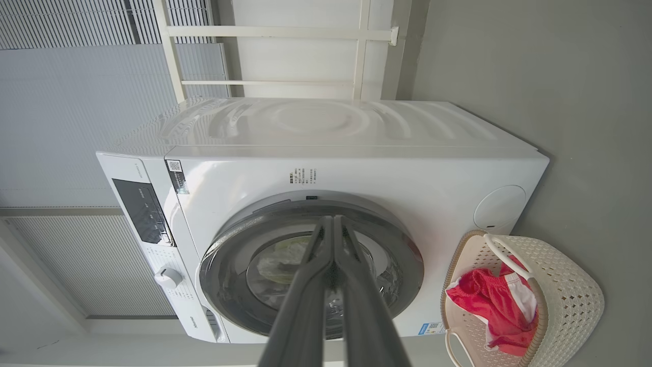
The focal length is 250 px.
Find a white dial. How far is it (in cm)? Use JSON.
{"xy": [168, 278], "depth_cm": 58.8}
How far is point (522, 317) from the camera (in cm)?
41.9
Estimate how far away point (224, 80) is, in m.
1.214
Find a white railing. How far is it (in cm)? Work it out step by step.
Position in the image: (358, 33)
Edges: (164, 51), (365, 51)
Size in pixels = 365 − 164 = 201 px
Physical size ≈ 86.5 cm
Depth = focal length × physical size / size in pixels = 250 × 86.5 / 201 = 107.6 cm
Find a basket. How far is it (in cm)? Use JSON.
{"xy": [567, 291], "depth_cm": 36.1}
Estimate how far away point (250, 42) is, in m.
1.158
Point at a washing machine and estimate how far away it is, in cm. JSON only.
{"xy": [229, 174], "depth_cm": 43.5}
